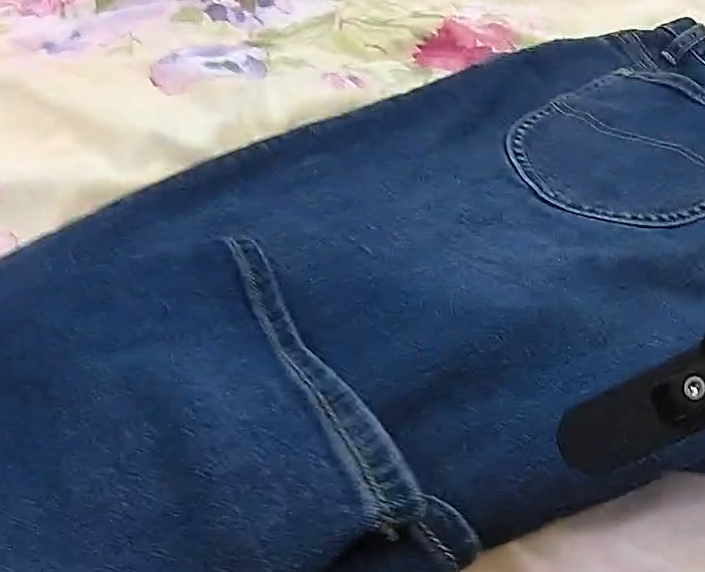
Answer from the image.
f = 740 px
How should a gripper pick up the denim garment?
Pinch a folded edge and lift gently
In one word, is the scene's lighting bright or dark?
Bright
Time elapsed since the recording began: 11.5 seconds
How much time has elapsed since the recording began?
11.5 seconds have elapsed since the recording began.
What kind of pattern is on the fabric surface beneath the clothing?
A floral print
distance from camera to pixel [617, 226]? Report lengths in m. Number only.
0.335
Which is closer to the camera if you compare the bed at pixel [17, 52] and the jeans at pixel [167, 391]?
jeans
